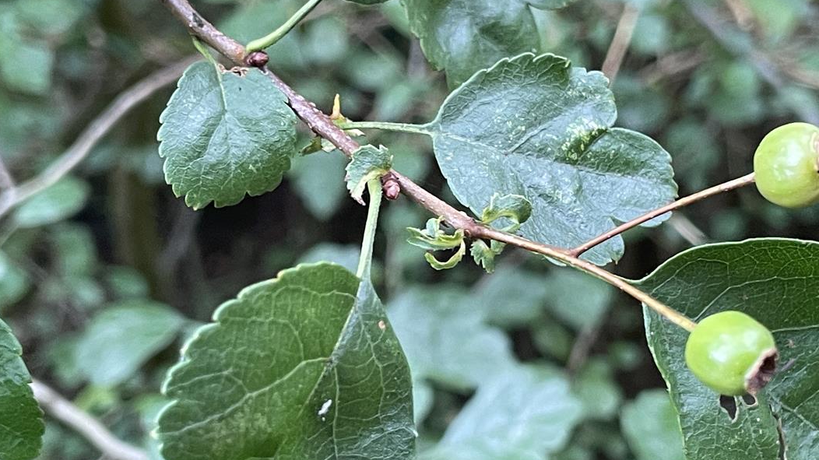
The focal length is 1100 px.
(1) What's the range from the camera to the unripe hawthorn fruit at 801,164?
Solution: roughly 112mm
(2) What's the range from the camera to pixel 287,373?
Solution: roughly 116mm
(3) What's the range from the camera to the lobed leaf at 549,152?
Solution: roughly 131mm
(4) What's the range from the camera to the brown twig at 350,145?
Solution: roughly 124mm
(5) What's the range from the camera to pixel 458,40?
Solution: roughly 143mm
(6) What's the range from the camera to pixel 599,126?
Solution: roughly 130mm
